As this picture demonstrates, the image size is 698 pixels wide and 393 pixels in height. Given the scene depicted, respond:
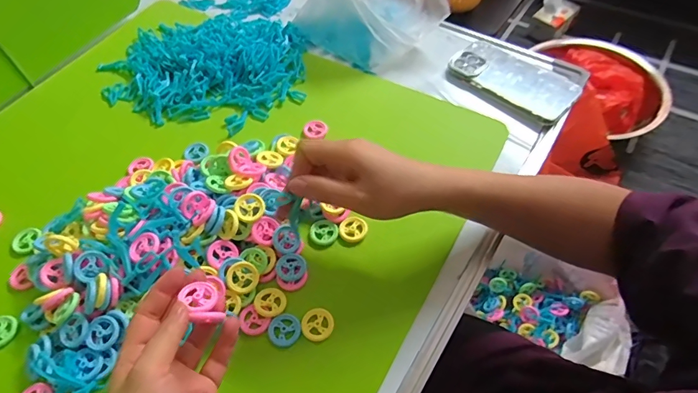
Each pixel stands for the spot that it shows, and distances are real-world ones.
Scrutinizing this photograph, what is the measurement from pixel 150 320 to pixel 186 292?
3.2 centimetres

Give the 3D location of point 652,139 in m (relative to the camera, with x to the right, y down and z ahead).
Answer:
(0.773, -0.145, 1.087)

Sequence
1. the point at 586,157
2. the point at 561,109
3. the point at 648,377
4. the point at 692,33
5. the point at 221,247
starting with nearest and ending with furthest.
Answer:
the point at 221,247, the point at 561,109, the point at 648,377, the point at 586,157, the point at 692,33

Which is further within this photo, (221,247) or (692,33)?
(692,33)

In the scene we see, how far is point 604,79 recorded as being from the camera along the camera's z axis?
1.034 meters

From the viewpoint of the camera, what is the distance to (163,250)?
408 millimetres

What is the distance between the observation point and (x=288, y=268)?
42.1 centimetres

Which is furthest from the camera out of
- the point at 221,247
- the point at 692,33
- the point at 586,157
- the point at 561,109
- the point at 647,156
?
the point at 692,33

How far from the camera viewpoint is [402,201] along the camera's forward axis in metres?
0.352

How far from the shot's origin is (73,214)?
437mm

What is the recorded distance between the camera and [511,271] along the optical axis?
0.767 metres

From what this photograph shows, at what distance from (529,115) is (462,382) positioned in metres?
0.325

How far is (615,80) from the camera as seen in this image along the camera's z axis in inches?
40.48

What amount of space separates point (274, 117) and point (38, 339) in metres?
0.335

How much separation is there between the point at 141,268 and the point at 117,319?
0.048 metres

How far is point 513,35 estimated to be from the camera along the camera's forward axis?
54.51 inches

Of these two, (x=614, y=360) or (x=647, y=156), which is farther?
(x=647, y=156)

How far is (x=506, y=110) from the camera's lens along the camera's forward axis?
1.763ft

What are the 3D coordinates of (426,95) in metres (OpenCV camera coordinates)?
(0.101, -0.132, 0.557)

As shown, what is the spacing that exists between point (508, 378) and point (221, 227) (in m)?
0.333

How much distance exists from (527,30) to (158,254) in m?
1.317

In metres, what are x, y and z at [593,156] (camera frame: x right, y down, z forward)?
(0.524, -0.086, 0.912)

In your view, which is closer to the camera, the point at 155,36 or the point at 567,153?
the point at 155,36
